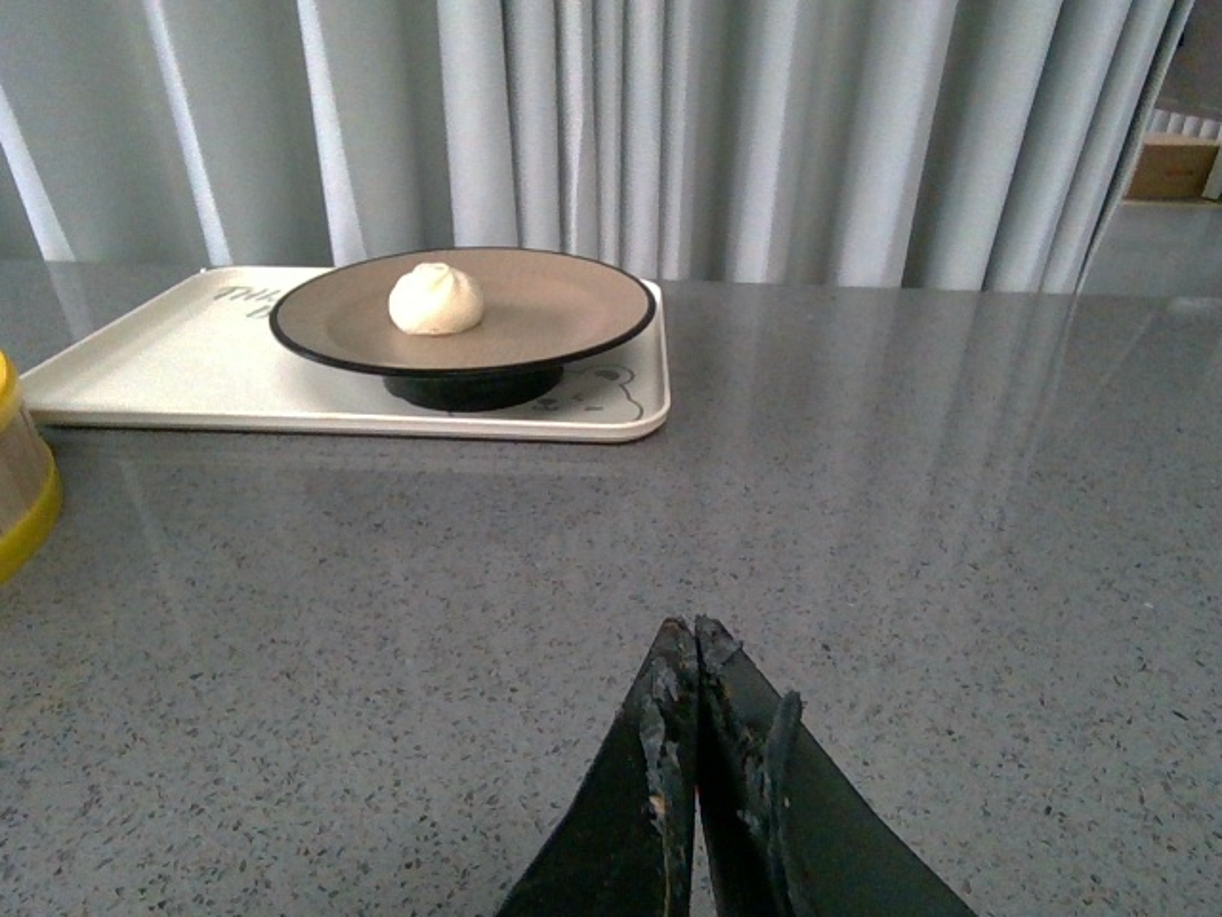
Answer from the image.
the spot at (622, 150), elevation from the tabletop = 10.9 cm
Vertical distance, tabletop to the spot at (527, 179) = 8.5 cm
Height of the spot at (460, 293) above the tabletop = 5.3 cm
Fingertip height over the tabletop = 12.9 cm
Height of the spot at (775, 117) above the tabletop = 13.8 cm
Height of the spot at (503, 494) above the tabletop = 0.0 cm
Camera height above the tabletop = 19.9 cm
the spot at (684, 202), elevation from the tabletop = 6.7 cm
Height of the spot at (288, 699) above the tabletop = 0.0 cm
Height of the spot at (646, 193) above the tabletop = 7.5 cm
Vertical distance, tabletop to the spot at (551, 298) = 3.5 cm
